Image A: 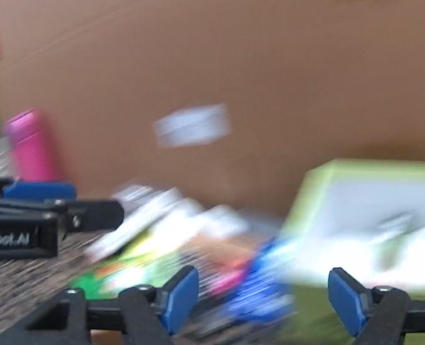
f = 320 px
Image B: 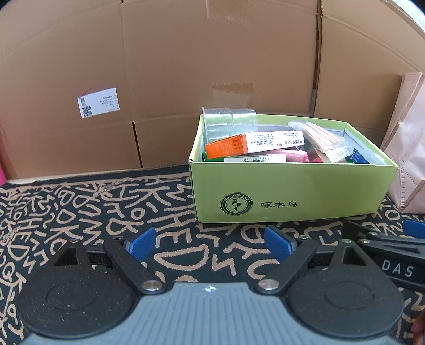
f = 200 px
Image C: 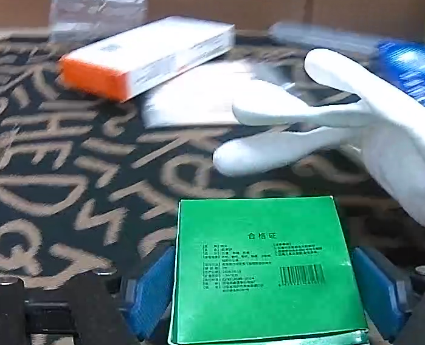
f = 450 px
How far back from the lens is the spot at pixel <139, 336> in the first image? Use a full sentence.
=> The distance from the camera to the spot at pixel <139, 336> in the first image is 67 millimetres.
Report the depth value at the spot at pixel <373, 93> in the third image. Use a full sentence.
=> The spot at pixel <373, 93> in the third image appears at a camera distance of 146 millimetres.
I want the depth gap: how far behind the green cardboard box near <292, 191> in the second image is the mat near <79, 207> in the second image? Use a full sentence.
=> The mat near <79, 207> in the second image is more remote from the camera than the green cardboard box near <292, 191> in the second image by 49 millimetres.
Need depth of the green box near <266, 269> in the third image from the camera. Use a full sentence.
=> Along the camera's viewing axis, the green box near <266, 269> in the third image is 139 millimetres out.
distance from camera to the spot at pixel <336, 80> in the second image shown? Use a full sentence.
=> The scene depth at the spot at pixel <336, 80> in the second image shown is 288 millimetres.
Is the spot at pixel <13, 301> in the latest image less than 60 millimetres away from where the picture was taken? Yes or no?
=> No
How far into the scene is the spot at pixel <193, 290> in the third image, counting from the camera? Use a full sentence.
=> Measured from the camera, the spot at pixel <193, 290> in the third image is 135 millimetres away.
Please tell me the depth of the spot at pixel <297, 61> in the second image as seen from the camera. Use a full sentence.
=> Relative to the camera, the spot at pixel <297, 61> in the second image sits at a depth of 278 millimetres.
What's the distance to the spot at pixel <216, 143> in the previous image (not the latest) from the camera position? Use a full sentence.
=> Relative to the camera, the spot at pixel <216, 143> in the previous image (not the latest) sits at a depth of 213 millimetres.
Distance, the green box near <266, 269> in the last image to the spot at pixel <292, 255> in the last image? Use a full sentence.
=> The Euclidean distance from the green box near <266, 269> in the last image to the spot at pixel <292, 255> in the last image measures 10 millimetres.
